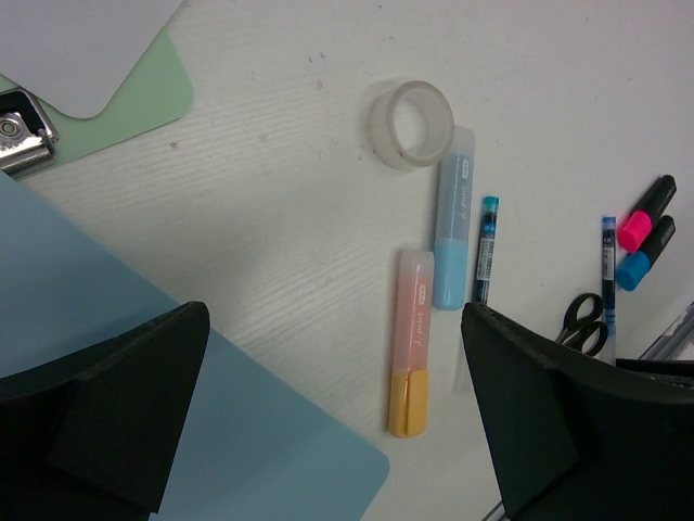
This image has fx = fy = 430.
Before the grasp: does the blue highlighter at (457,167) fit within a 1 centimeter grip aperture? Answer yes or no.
No.
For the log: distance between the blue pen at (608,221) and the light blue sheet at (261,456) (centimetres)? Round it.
36 centimeters.
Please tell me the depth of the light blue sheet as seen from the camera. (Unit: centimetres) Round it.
22 centimeters.
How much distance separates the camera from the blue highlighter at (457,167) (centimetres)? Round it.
27 centimeters.
